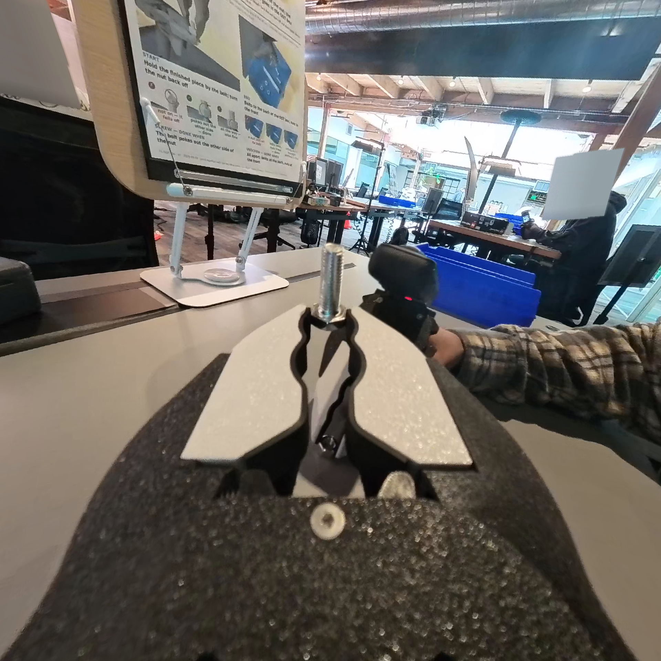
Query: In this image, is the point at column 296, row 544 over 3.6 centimetres away from the camera?
Options: Yes | No
Result: Yes
Query: Which has the larger distance to the camera, the point at column 508, row 285 or the point at column 232, row 191?
Options: the point at column 508, row 285 | the point at column 232, row 191
Result: the point at column 508, row 285
Query: camera to the point at column 240, row 452 distance pls
Options: 22.0 centimetres | 11.9 centimetres | 6.4 centimetres
Result: 6.4 centimetres
